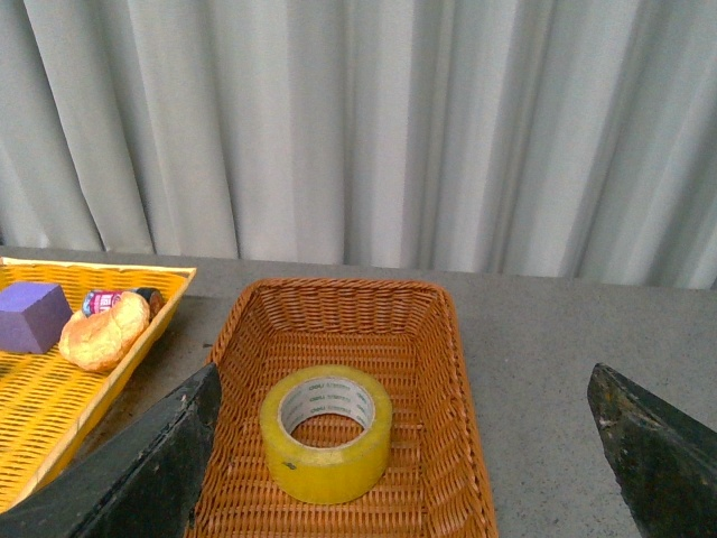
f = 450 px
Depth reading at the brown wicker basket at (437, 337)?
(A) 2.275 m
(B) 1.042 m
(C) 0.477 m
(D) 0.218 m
C
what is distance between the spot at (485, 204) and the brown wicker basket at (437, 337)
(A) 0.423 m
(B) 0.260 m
B
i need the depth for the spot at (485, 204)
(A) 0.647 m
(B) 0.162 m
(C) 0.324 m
A
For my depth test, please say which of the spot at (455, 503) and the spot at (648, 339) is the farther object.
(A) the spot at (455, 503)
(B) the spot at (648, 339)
B
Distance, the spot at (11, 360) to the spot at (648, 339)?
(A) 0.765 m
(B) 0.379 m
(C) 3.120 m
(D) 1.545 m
A
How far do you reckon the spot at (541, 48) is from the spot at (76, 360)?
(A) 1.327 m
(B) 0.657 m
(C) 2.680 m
B
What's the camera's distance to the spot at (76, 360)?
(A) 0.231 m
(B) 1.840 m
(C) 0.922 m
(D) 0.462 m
D
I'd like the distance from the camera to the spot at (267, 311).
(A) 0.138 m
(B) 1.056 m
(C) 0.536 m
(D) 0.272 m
C
